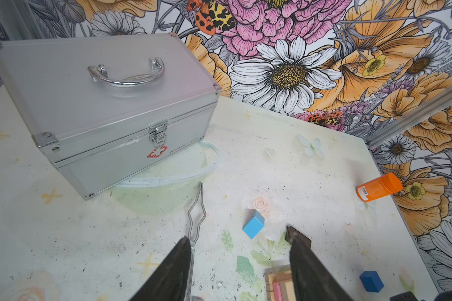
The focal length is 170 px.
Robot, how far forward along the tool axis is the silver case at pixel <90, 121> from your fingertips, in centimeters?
13.6 cm

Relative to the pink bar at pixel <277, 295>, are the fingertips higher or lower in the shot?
higher

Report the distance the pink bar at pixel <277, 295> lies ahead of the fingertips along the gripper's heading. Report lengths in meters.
0.105 m

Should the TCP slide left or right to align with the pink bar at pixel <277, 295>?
right

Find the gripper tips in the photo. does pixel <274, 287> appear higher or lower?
lower

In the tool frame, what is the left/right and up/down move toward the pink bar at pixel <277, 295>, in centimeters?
right: 6.7 cm, then down: 27.0 cm

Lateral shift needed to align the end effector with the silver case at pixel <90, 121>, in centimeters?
left: 17.4 cm

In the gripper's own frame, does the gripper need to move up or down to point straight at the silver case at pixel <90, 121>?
up

